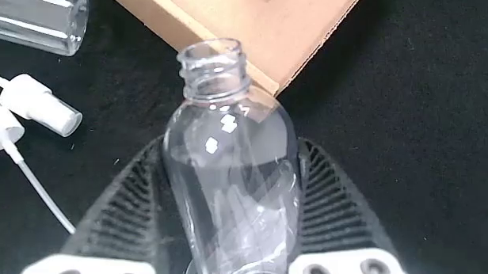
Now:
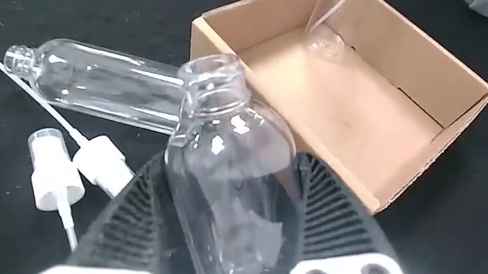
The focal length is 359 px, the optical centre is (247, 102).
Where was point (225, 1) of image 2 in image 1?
out of view
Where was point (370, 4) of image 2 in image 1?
out of view
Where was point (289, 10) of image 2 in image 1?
out of view
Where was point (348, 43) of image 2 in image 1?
out of view
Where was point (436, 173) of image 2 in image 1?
[356, 27]
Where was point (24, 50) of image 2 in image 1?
out of view
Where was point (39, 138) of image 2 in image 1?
out of view
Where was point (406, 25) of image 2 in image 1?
out of view
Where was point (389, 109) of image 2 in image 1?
out of view
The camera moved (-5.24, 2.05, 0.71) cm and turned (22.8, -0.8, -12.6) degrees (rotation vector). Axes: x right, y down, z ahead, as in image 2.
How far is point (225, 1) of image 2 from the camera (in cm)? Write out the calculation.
Same point in image 1: out of view, so can't triangulate
Estimated depth: about 34.3 cm
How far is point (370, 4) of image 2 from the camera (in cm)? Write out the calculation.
Same point in image 1: out of view, so can't triangulate
Estimated depth: about 27.5 cm
